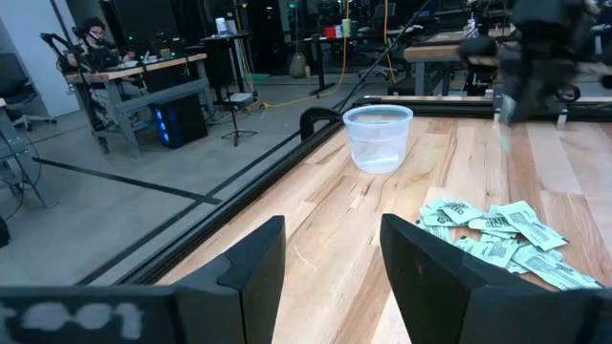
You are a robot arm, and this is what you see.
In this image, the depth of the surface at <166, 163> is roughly 2.80 m.
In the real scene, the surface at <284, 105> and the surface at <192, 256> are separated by 3.88 m, point to point.
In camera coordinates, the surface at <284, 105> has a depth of 4.09 m.
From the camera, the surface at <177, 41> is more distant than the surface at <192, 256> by 2.62 m.
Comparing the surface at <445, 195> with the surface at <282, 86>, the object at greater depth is the surface at <282, 86>.
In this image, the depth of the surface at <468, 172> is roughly 0.46 m.
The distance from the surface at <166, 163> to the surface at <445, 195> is 2.81 m.
